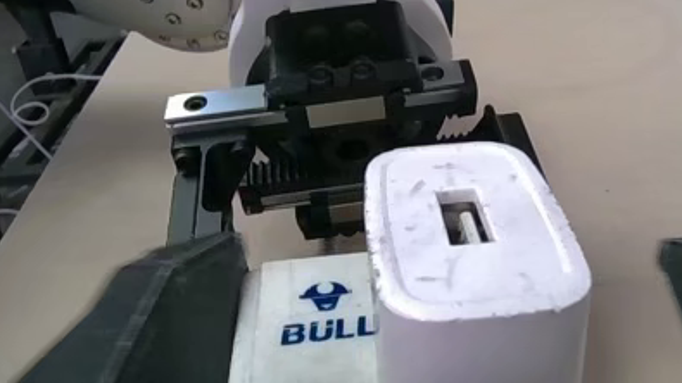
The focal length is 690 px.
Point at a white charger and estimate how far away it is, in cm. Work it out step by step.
Position in the image: (473, 326)
Edge pixels: (378, 369), (584, 352)
Span in the image = √((584 - 378)² + (369 - 352)²) = 207 px
Physical span ≈ 2.4 cm
Distance = focal length · physical span / span in the image = 690 · 2.4 / 207 = 8.0 cm
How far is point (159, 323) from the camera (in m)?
0.070
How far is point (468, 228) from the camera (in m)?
0.093
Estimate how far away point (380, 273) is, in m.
0.082
